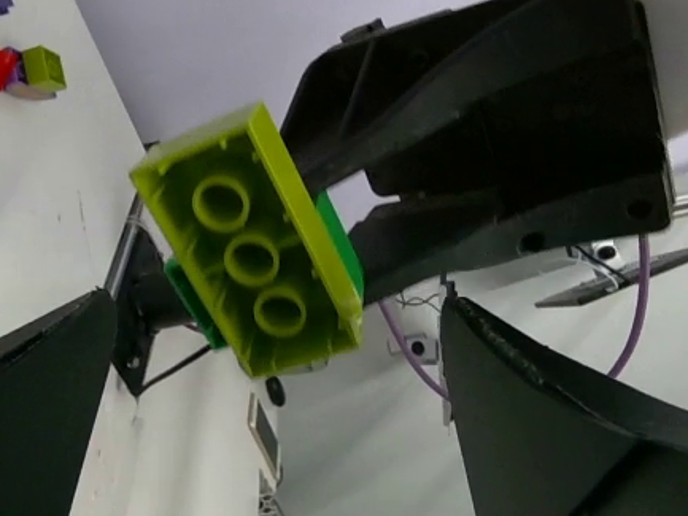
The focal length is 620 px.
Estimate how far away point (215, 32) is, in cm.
79.1
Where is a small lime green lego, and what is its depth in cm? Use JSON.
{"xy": [42, 64], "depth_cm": 52.2}
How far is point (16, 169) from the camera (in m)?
0.52
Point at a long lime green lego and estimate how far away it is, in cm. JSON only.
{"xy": [223, 188], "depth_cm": 14.4}
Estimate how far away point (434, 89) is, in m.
0.17
